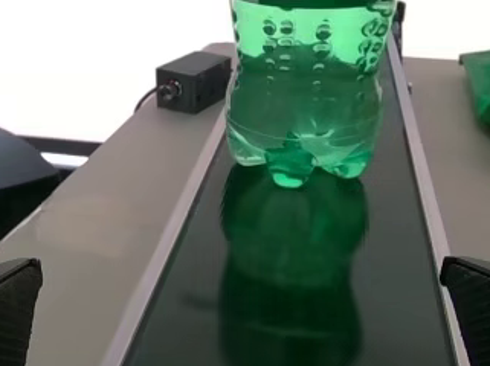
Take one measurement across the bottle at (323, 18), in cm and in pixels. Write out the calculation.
True size ≈ 5.8 cm
Endpoints: (234, 17), (391, 19)
Size in pixels = √((391 − 234)² + (19 − 17)²) = 157 px
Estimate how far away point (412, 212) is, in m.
0.226
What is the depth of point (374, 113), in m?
0.242
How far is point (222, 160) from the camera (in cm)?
27.0
